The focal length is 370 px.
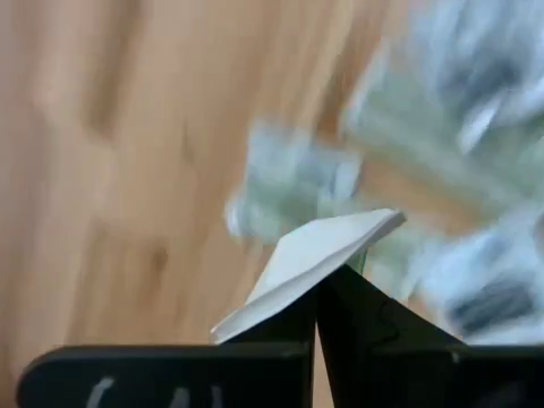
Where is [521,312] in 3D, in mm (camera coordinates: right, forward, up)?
(104, 148, -45)

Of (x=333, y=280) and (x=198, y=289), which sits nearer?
(x=333, y=280)

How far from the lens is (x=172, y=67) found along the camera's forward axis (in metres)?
0.161

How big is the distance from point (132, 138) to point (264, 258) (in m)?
0.083

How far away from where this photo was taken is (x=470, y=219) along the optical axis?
146 millimetres

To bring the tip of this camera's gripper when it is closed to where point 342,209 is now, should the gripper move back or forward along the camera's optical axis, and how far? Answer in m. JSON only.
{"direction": "forward", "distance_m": 0.047}

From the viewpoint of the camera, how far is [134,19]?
0.160 m

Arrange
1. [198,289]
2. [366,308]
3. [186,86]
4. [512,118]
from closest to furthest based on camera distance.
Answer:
[366,308] < [512,118] < [186,86] < [198,289]

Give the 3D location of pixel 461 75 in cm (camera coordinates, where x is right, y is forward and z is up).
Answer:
(7.1, 13.5, 4.8)

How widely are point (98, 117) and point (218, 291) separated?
0.328 feet

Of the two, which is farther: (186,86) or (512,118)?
(186,86)

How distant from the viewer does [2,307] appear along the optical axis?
0.692 feet

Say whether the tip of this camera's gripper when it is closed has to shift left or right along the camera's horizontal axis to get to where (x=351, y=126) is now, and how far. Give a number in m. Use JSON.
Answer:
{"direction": "right", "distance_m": 0.019}

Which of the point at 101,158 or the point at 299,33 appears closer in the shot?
the point at 299,33

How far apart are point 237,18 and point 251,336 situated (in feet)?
0.440

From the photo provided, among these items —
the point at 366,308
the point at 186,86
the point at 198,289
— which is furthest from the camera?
the point at 198,289

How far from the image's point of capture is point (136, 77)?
0.165 m

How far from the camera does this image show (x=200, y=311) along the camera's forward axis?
0.184m

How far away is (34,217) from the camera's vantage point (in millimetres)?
193

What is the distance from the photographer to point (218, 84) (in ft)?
0.520

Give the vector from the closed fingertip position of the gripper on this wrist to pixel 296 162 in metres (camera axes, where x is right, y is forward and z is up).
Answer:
(-0.003, 0.048, 0.038)

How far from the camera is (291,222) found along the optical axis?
0.533ft

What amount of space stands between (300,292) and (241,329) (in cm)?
1.8

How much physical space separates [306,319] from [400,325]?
0.64 inches

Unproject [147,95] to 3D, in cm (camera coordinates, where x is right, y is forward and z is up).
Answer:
(-5.5, 16.6, 4.8)

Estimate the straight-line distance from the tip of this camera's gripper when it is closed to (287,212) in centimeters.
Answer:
5.6
